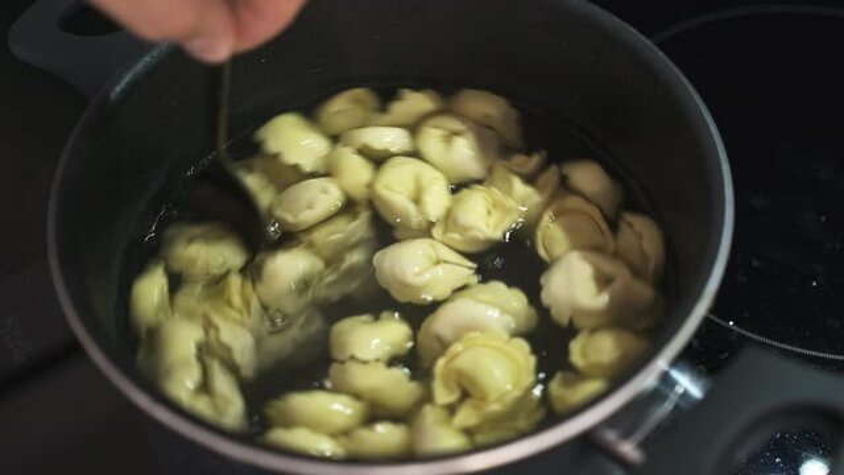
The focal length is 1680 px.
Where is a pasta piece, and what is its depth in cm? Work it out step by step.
Position in the image: (596, 292)
Edges: (541, 279), (657, 308)
Size in the image = √((657 - 541)² + (308 - 279)²) = 120 px
Actual size ≈ 4.2 cm
Depth = focal length · actual size / size in the image = 1680 · 4.2 / 120 = 58.8 cm
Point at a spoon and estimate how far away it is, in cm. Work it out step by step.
Position in the image: (224, 177)
Edges: (211, 66), (253, 253)
Size in the image = √((253 - 211)² + (253 - 66)²) = 192 px
Actual size ≈ 7.2 cm
Depth = focal length · actual size / size in the image = 1680 · 7.2 / 192 = 63.0 cm
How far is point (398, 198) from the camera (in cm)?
62.1
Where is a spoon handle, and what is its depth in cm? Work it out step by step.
Position in the image: (220, 108)
Edges: (222, 63), (224, 166)
Size in the image = √((224 - 222)² + (166 - 63)²) = 103 px
Actual size ≈ 3.6 cm
Depth = focal length · actual size / size in the image = 1680 · 3.6 / 103 = 58.7 cm
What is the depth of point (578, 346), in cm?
57.6
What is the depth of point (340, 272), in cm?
60.6
